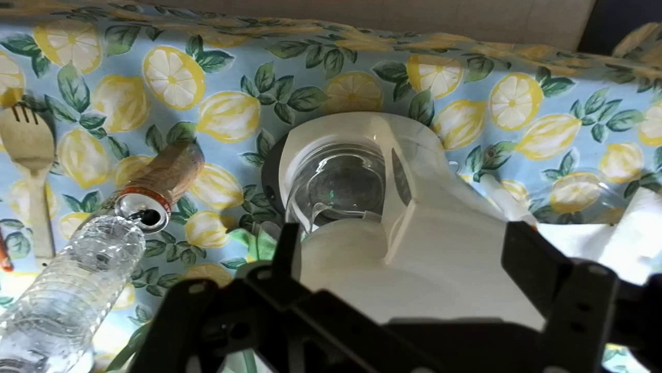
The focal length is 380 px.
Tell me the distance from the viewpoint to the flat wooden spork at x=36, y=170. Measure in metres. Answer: Close to 0.530 m.
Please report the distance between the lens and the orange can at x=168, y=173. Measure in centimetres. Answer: It's roughly 43.4 cm from the lens.
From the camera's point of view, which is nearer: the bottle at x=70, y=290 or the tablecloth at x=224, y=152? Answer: The bottle, it seems.
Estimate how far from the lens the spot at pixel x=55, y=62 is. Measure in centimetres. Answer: Somewhere near 47.1 cm.
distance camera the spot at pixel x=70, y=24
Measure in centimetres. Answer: It's about 46.4 cm away.
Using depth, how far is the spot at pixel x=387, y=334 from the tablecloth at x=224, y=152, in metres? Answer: approx 0.495 m
